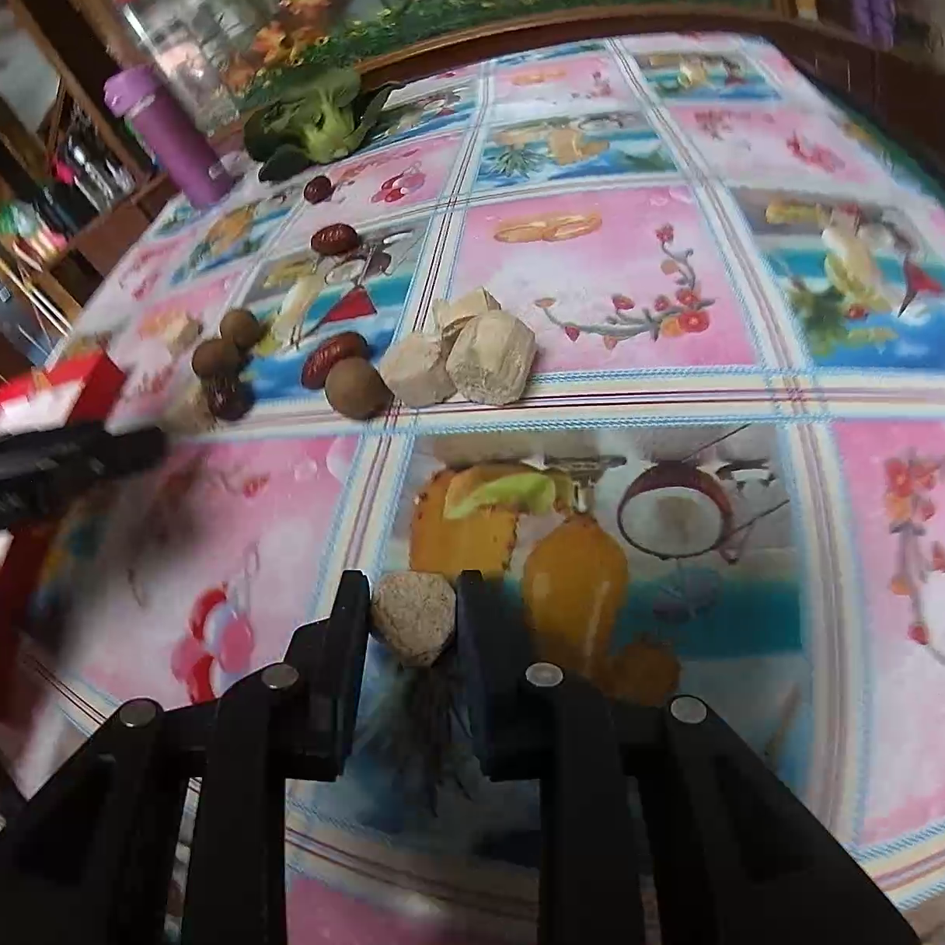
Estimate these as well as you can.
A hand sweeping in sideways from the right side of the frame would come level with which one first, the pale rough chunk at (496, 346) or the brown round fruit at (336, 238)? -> the pale rough chunk
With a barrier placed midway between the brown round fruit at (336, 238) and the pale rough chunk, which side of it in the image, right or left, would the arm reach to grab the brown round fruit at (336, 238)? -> left
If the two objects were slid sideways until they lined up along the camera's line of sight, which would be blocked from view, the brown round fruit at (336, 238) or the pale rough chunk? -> the brown round fruit
